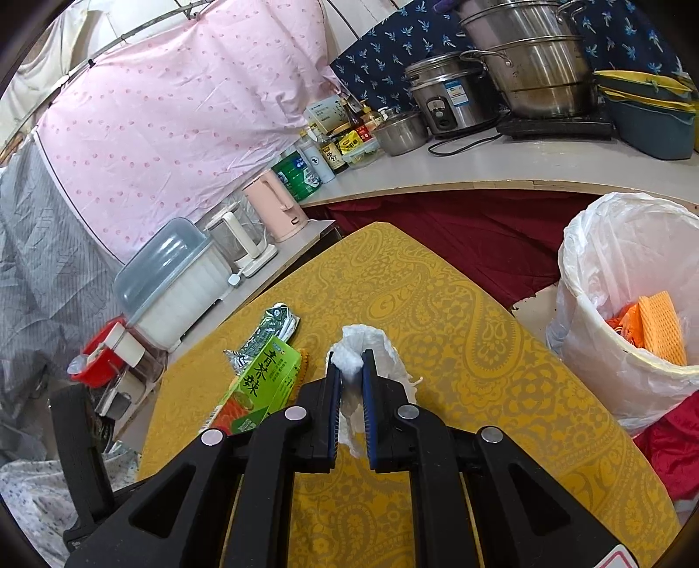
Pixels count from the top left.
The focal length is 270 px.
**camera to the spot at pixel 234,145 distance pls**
87.8 centimeters

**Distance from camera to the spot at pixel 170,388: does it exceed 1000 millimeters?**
no

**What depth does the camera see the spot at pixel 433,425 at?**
6.9 centimeters

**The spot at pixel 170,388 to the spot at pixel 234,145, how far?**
88.9 centimeters

